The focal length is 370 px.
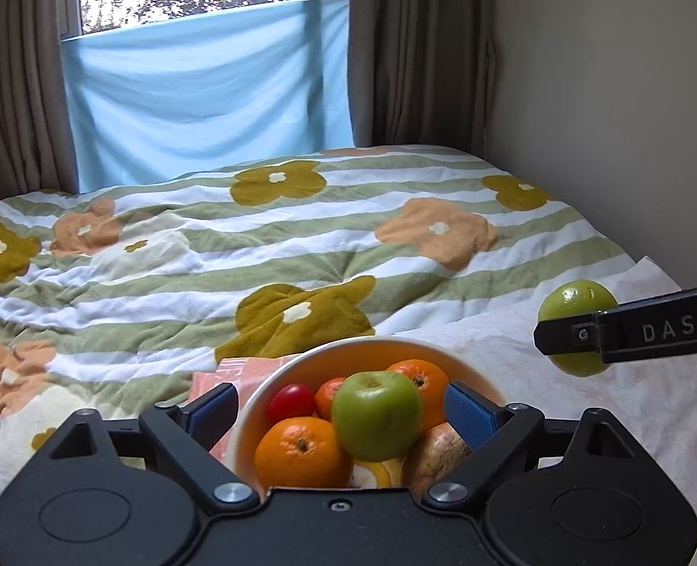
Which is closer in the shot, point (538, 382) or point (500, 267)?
point (538, 382)

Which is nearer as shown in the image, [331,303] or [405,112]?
[331,303]

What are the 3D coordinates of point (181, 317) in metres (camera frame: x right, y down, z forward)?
(-0.304, 0.060, 0.615)

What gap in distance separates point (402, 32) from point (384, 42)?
0.083 metres

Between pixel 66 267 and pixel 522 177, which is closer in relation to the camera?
pixel 66 267

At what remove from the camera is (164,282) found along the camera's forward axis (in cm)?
68.3

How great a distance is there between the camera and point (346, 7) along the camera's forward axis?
3.707ft

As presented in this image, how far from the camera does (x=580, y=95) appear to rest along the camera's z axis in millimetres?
871

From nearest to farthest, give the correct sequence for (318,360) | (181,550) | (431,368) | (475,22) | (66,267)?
(181,550), (431,368), (318,360), (66,267), (475,22)

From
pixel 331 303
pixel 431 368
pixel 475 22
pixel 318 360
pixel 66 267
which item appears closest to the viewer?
pixel 431 368

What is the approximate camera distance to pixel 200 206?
34.41 inches

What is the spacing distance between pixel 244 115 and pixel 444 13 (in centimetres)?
88.0

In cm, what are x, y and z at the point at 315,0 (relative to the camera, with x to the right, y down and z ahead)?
(-11.8, -108.5, 108.2)

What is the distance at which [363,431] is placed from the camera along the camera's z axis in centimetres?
17.8

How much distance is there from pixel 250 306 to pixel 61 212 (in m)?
0.843

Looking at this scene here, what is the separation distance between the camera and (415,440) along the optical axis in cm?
18.5

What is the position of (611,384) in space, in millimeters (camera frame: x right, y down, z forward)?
(253, 92, 272)

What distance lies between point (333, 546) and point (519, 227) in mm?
916

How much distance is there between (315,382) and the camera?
0.846ft

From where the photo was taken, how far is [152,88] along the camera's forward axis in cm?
107.3

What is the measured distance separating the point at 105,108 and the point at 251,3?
67.3cm

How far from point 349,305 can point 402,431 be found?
0.435m

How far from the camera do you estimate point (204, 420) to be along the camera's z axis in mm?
113
